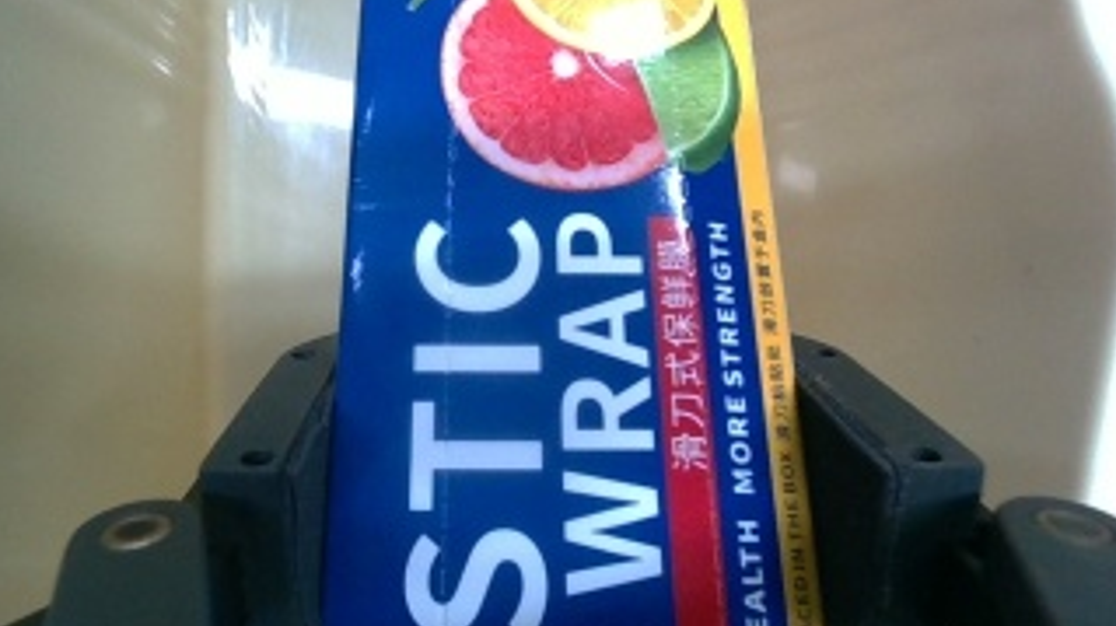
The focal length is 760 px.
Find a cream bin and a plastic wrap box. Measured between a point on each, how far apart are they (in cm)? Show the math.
Cream bin: pixel (40, 250), depth ≈ 12.0 cm
Plastic wrap box: pixel (547, 375), depth ≈ 8.3 cm
Difference in the image plane ≈ 8.0 cm
Depth difference = 12.0 - 8.3 = 3.7 cm
Distance = √(difference in the image plane² + depth difference²) = √(8.0² + 3.7²) = 8.8 cm
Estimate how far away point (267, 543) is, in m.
0.07
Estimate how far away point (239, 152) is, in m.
0.22
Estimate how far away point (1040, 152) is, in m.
0.11
